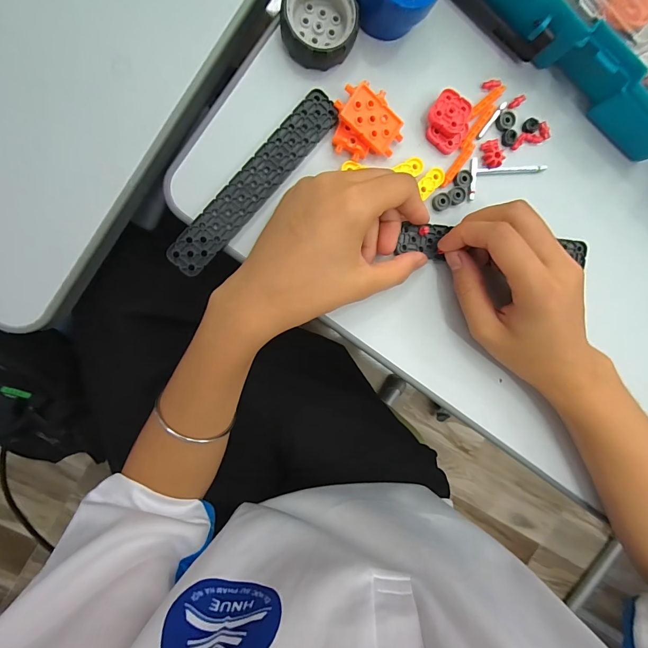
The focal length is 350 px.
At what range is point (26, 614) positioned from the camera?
195 mm

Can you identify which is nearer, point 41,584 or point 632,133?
point 41,584

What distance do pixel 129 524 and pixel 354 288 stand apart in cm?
23.6

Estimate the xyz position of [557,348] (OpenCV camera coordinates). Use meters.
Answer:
(0.147, 0.015, 0.222)

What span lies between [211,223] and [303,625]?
0.833ft

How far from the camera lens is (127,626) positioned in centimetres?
20.3

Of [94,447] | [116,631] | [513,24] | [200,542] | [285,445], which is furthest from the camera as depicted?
[94,447]

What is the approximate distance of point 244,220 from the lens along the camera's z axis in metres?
0.242

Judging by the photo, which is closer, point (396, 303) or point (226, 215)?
point (226, 215)

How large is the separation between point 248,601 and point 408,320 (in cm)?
21.6

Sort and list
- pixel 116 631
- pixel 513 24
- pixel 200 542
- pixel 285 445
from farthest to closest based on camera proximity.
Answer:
pixel 285 445 → pixel 200 542 → pixel 513 24 → pixel 116 631

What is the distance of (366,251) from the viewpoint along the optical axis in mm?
242

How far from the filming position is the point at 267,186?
9.47 inches

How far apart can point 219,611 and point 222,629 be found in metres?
0.012

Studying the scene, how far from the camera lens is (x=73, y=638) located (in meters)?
0.190

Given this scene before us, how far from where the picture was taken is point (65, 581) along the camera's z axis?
213mm

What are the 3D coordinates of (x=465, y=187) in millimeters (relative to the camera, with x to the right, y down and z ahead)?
(103, -99, 257)

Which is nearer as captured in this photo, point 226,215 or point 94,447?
point 226,215

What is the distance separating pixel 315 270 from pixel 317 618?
208mm

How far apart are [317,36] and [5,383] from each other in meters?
0.516

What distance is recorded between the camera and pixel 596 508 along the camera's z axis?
0.296 metres

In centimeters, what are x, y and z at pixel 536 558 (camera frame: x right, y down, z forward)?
(63.9, 70.8, 106.4)

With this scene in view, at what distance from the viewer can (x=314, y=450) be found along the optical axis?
429 millimetres
